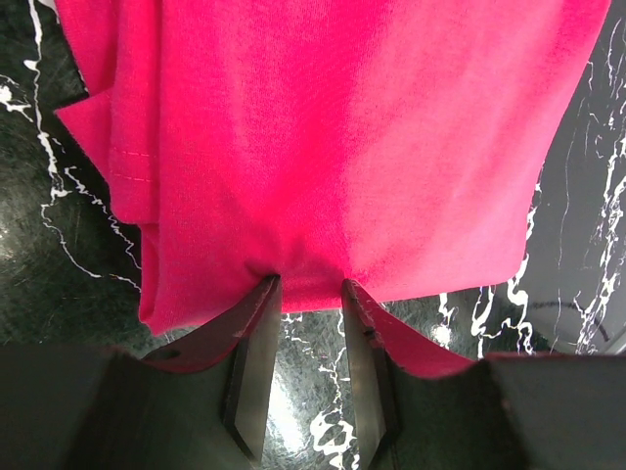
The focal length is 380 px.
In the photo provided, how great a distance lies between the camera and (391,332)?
3.56 inches

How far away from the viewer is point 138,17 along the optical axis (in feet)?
0.329

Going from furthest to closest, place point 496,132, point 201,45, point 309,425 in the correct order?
1. point 309,425
2. point 496,132
3. point 201,45

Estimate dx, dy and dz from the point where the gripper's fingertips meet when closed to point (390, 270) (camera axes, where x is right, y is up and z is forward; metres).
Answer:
(0.035, 0.006, 0.014)

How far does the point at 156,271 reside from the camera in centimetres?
12.4

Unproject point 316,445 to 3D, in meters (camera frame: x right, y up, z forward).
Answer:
(0.001, -0.116, 0.212)

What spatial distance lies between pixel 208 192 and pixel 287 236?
3.2 centimetres

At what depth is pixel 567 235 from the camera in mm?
294

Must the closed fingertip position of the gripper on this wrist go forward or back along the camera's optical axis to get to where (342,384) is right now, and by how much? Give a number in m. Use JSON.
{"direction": "forward", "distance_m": 0.059}

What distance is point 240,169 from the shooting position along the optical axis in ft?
0.402

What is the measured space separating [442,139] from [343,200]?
0.169ft

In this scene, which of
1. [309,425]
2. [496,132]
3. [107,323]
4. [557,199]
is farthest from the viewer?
[557,199]

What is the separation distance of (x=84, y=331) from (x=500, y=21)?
19.3cm

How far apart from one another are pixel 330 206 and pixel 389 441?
0.295ft

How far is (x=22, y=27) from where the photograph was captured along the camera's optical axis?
0.096 m

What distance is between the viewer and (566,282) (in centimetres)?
32.1

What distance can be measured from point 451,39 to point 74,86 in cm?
12.8

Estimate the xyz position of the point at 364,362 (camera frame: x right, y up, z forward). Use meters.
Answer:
(0.009, -0.023, 0.071)

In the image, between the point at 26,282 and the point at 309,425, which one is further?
the point at 309,425

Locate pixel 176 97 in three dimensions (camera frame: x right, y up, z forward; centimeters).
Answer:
(-3.9, 4.0, 10.8)

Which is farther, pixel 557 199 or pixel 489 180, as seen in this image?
pixel 557 199

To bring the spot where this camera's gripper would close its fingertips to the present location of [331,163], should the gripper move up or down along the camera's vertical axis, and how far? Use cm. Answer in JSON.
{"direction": "up", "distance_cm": 4.6}

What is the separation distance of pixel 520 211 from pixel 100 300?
20.0 cm

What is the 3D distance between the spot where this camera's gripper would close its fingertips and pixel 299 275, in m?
0.007

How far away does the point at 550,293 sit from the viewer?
31.0cm

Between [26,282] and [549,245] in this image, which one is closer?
[26,282]

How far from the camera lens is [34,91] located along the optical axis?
101mm
